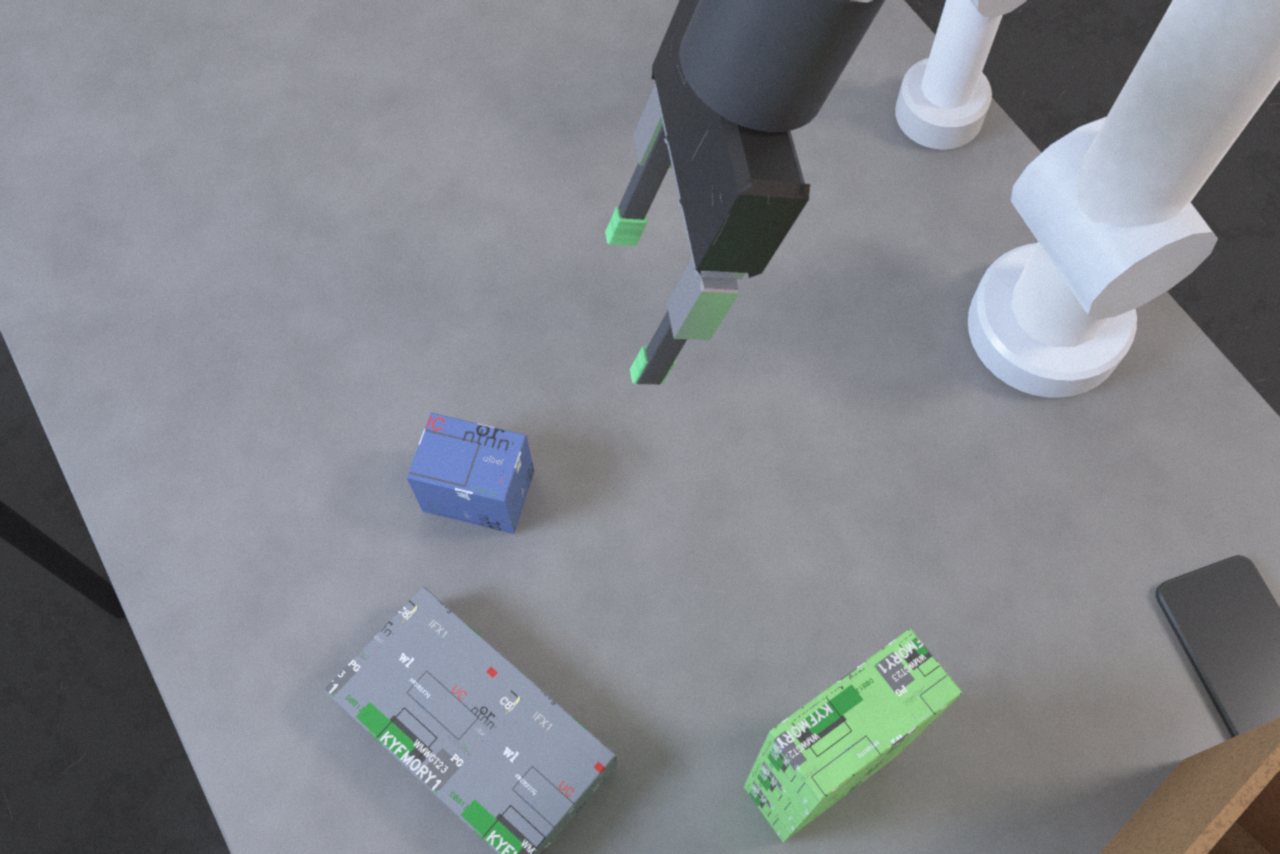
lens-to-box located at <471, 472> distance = 31.0 inches
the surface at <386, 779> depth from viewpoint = 30.3 inches
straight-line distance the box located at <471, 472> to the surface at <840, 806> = 12.1 inches
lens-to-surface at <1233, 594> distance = 31.8 inches
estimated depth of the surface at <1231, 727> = 30.4 inches
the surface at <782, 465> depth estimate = 33.7 inches
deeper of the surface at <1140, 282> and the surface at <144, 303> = the surface at <144, 303>
